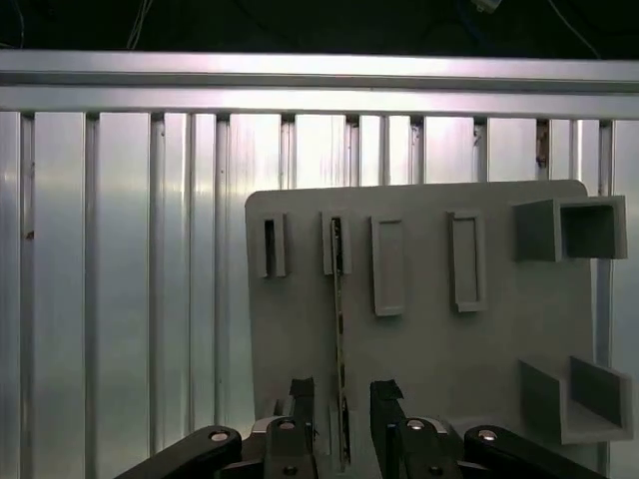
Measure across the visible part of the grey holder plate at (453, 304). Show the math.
Actual span ≈ 20.5 cm
Opposite edges: (253, 337), (591, 323)
Span in the image = √((591 - 253)² + (337 - 323)²) = 338 px
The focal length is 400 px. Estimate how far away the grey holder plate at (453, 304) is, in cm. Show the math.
Depth = focal length × actual span / span in the image = 400 × 20.5 / 338 = 24.3 cm
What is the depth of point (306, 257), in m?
0.234
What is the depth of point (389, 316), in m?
0.236
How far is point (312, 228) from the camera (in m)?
0.234
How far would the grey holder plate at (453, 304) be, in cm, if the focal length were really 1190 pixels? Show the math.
Depth = focal length × actual span / span in the image = 1190 × 20.5 / 338 = 72.2 cm
